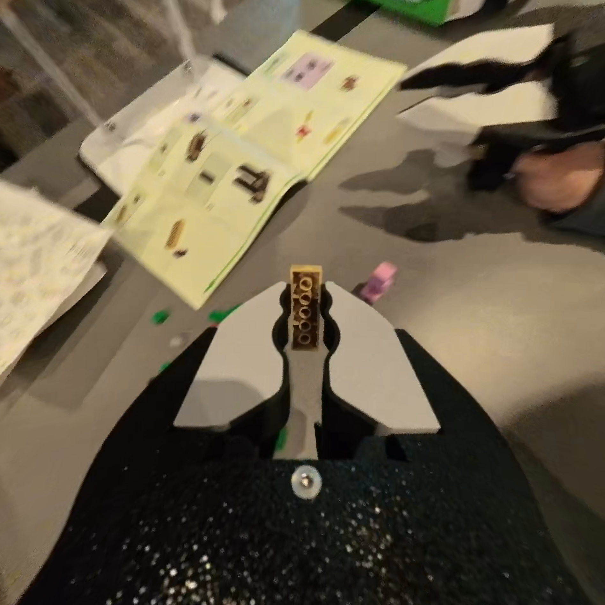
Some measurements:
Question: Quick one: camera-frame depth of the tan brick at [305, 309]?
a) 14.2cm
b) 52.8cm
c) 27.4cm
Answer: a

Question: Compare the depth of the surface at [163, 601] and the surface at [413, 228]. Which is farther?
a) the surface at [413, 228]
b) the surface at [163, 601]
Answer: a

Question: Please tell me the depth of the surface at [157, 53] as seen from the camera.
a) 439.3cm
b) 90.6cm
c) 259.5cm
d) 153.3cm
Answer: d

